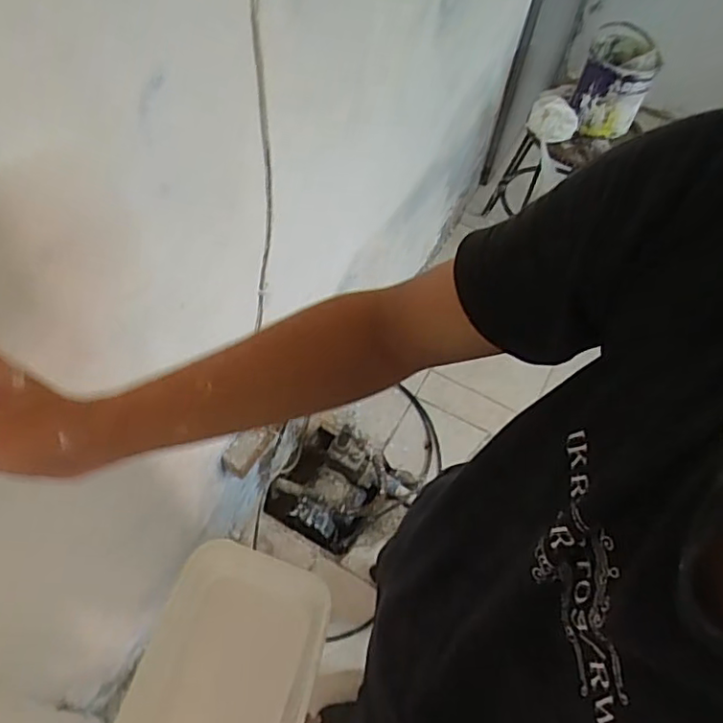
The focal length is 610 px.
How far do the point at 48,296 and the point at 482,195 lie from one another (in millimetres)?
1586

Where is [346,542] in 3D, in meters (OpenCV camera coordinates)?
(-0.032, 0.395, 1.325)

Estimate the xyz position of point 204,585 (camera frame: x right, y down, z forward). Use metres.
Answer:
(-0.124, 0.177, 0.481)

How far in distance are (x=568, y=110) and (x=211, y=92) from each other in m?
1.143

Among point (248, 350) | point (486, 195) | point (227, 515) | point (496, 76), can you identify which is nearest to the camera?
point (248, 350)

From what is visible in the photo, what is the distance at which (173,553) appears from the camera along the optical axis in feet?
3.411

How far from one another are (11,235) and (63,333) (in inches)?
4.34

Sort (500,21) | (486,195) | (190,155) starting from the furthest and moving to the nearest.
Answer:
(486,195) > (500,21) > (190,155)

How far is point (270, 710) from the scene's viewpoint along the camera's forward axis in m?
0.466

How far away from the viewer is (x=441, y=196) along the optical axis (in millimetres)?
1535

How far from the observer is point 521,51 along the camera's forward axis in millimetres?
1581

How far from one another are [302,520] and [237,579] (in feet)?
2.901

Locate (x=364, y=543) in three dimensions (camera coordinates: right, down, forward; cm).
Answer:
(0.7, 39.6, 132.1)

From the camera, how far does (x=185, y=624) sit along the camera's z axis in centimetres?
47.2

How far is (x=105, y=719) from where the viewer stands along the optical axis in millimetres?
1070

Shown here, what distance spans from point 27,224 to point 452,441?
45.51 inches

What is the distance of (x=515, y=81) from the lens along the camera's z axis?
1676 millimetres

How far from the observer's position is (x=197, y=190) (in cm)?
68.1

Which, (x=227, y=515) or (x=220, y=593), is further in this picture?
(x=227, y=515)

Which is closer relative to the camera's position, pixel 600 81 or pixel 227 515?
pixel 227 515

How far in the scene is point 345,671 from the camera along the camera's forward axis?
118.0cm

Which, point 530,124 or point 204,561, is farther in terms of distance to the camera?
point 530,124

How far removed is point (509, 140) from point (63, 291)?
1.573m
